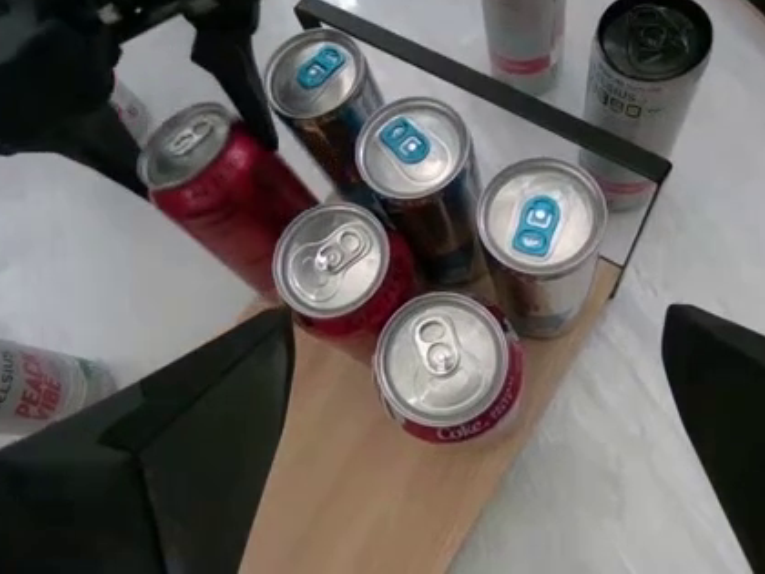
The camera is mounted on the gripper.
[INFO] the can located at (x=228, y=190) depth from viewpoint: 27.2 centimetres
[INFO] viewer distance to the red canned beverage located at (x=345, y=274): 25.9 centimetres
[INFO] the red canned beverage located at (x=345, y=274) est. width: 6.3 centimetres
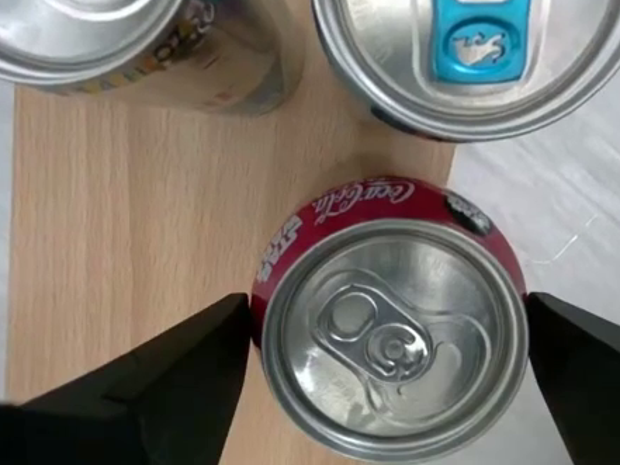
[INFO] the red canned beverage located at (x=387, y=291) depth from viewpoint: 9.4 centimetres
